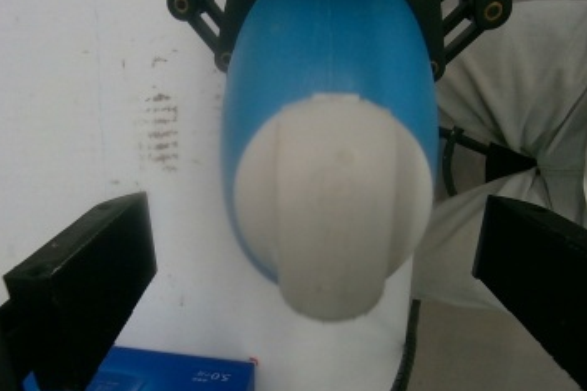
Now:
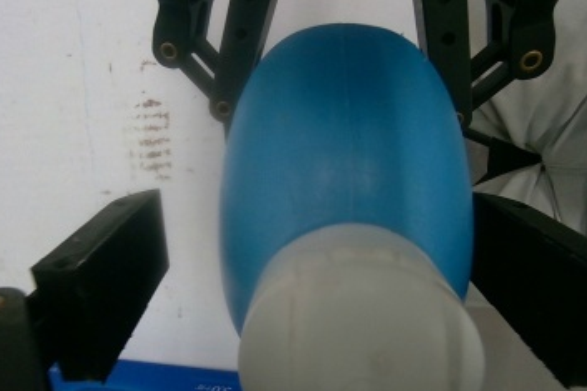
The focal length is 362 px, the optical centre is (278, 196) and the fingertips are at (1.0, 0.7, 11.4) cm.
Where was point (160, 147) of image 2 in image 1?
[168, 139]
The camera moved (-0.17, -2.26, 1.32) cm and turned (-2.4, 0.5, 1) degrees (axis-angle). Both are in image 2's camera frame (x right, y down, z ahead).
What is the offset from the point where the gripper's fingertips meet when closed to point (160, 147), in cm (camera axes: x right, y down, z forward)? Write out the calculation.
Same point in image 1: (168, 139)
Lens distortion: small
Without the rotation = (168, 139) rotated by (2.4, -0.5, -1) degrees = (163, 125)
Parallax in y = 125 - 147 = -22 px
Pixels from centre = 125 - 196 = -71 px
Depth = (focal length * move down - pixels from centre * move ahead) / parallax = (362 * (-2.26) - (-71) * 1.32) / (-22) = (-818.12 - (-93.72)) / (-22) = -724.4 / (-22) = 32.9 cm
Right of the camera = (x - centre x) * depth / focal length = (160 - 278) * 32.9 / 362 = -10.7 cm
Down from the camera = (y - centre y) * depth / focal length = (147 - 196) * 32.9 / 362 = -4.5 cm
From the fingertips = (right, down, depth) - fingertips = (-10.7, -4.5, 32.9) - (1.0, 0.7, 11.4) = (-11.7, -5.2, 21.5) cm
Would the fingertips close on that exact spot? no
